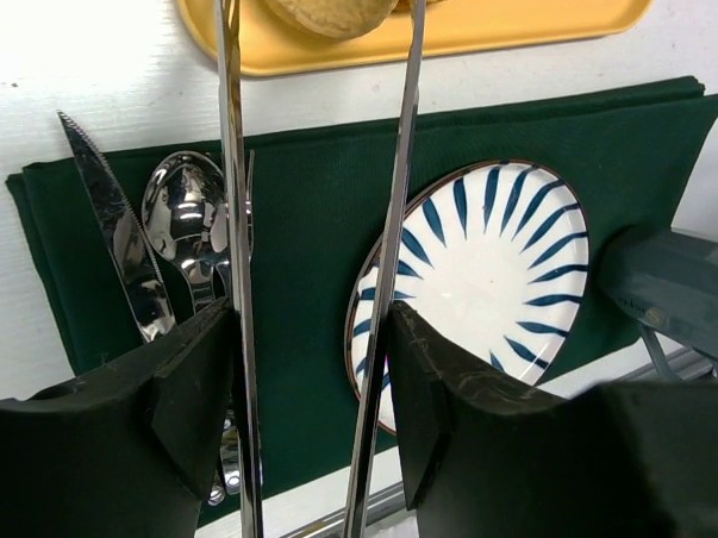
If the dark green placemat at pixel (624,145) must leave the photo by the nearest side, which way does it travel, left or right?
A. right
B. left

A.

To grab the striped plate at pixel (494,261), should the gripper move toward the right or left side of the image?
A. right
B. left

A.

